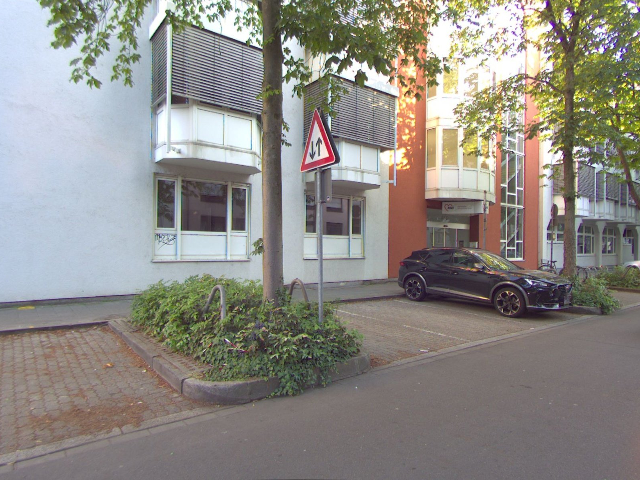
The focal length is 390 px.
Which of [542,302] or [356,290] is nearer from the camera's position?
[542,302]

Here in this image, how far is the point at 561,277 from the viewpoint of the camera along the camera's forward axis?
30.7 ft

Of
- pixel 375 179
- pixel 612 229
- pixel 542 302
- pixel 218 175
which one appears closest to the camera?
pixel 542 302

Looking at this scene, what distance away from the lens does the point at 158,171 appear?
31.8ft

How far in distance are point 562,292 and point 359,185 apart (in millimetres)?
6834

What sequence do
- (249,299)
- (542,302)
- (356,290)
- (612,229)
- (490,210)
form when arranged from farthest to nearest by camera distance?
(612,229), (490,210), (356,290), (542,302), (249,299)

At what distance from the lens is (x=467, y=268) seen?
1013 cm

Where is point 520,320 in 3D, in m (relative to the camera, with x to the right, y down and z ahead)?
(4.30, 1.66, 8.67)

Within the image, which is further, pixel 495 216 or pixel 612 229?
pixel 612 229

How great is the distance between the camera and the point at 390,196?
1565 cm

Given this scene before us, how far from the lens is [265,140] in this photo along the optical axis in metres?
4.97

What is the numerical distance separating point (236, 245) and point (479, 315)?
6493 millimetres

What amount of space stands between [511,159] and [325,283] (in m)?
17.5

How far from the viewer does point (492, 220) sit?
2069cm

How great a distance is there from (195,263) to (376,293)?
507 centimetres

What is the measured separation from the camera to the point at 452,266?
10542 mm

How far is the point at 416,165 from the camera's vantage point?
1671 cm

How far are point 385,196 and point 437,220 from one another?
4473 millimetres

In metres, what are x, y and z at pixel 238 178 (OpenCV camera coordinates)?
(-2.33, -1.68, 11.09)

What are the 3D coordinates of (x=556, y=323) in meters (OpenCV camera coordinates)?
(4.77, 1.63, 8.19)

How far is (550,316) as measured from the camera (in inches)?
365

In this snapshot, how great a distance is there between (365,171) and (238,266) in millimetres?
4971
